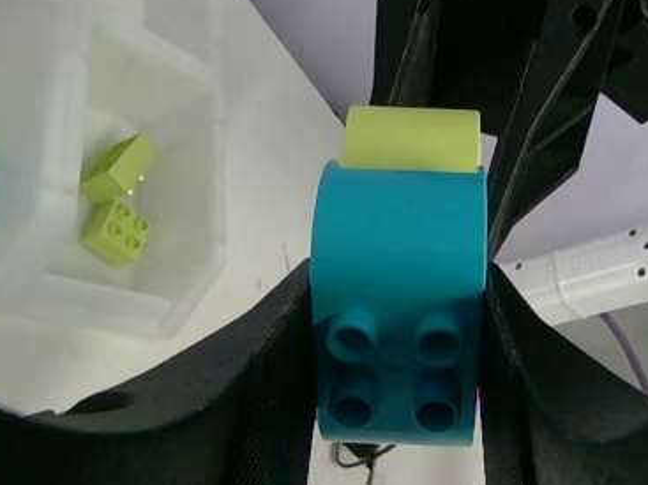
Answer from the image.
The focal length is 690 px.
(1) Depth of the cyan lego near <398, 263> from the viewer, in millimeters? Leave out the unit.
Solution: 121
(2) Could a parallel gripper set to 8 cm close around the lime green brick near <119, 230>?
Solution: yes
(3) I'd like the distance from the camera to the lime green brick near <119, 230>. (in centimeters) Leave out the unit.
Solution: 45.7
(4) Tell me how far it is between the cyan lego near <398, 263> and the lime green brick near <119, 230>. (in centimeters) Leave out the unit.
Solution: 39.2
